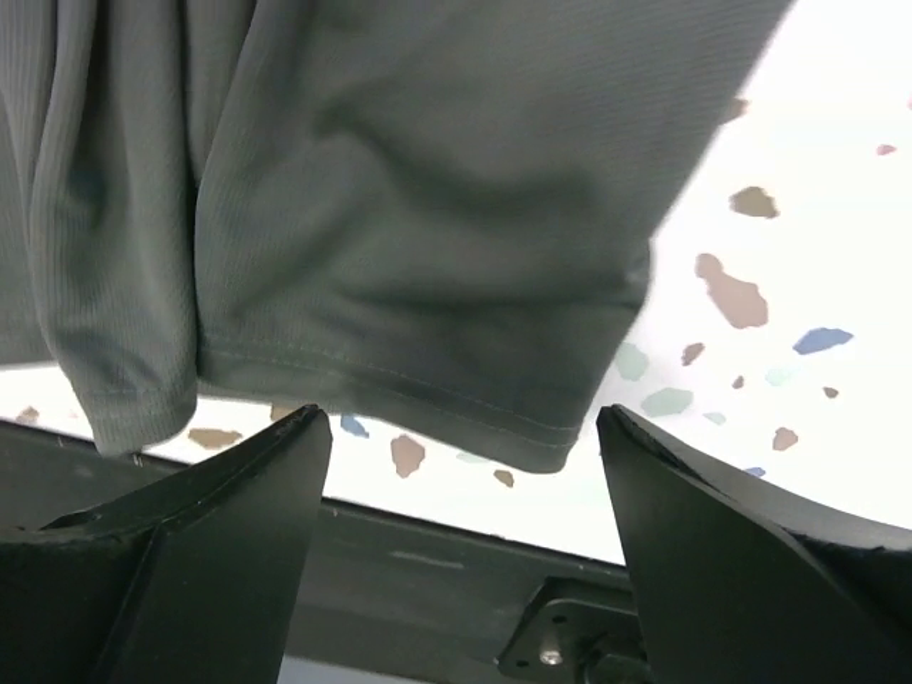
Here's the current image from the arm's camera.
What is the distance that the fingertips are from the grey t-shirt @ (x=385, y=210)?
[A] 30 mm
[B] 57 mm
[B] 57 mm

